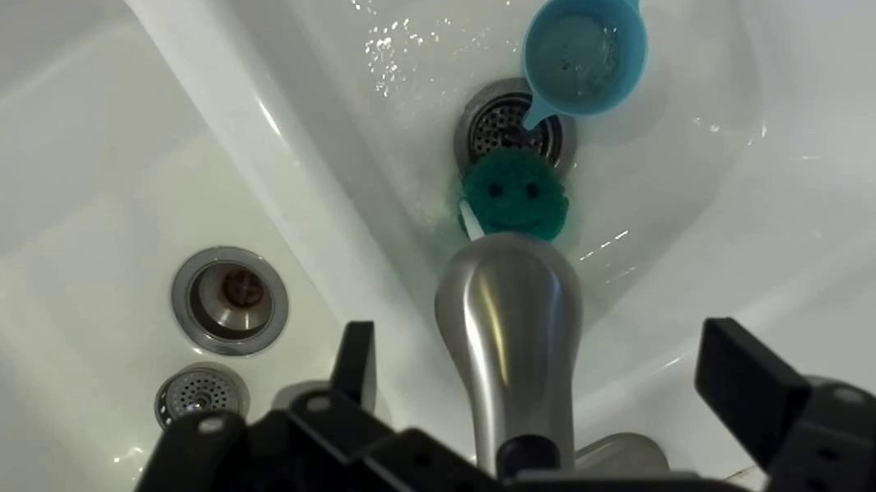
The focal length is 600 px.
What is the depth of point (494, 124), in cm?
55.3
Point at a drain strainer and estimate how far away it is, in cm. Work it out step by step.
Position in the image: (202, 388)
Edge pixels: (154, 400), (244, 386)
Span in pixels = sqrt((244 - 154)^2 + (400 - 386)^2) = 91 px
Actual span: about 8.5 cm
Distance from the camera = focal length * actual span / span in pixels = 600 * 8.5 / 91 = 56.0 cm
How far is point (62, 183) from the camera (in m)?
0.55
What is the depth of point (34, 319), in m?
0.59
